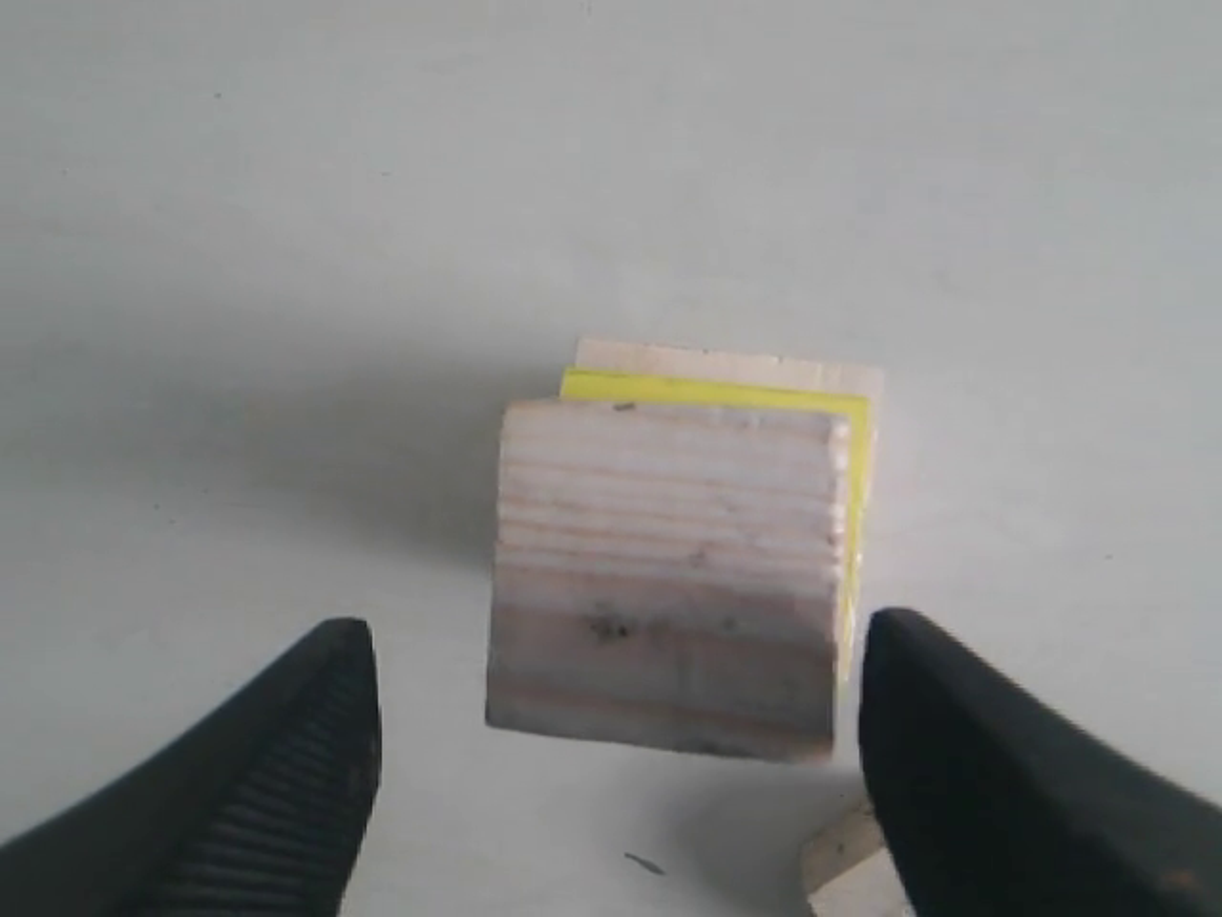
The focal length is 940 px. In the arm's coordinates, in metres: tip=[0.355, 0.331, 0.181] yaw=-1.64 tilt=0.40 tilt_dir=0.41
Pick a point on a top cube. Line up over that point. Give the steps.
Top cube: at (667, 575)
Going straight down, the gripper lands at: (634, 659)
Gap right in the picture ≈ 0.004 m
Gap up in the picture ≈ 0.011 m
Picture right, in the arm's axes = (cos(yaw), sin(yaw)) = (cos(-1.64), sin(-1.64)) = (-0.069, -0.998)
Picture up, in the arm's axes = (-sin(yaw), cos(yaw)) = (0.998, -0.069)
Move = gap right · picture right + gap up · picture up = 0.004 · (-0.069, -0.998) + 0.011 · (0.998, -0.069) = (0.011, -0.005) m
Target = tip + move = (0.355, 0.331) + (0.011, -0.005) = (0.366, 0.326) m
Length of the move = √(0.011² + (-0.005)²) = 0.012 m
Already lined up (within 0.02 m)? 0.012 < 0.02, so yes
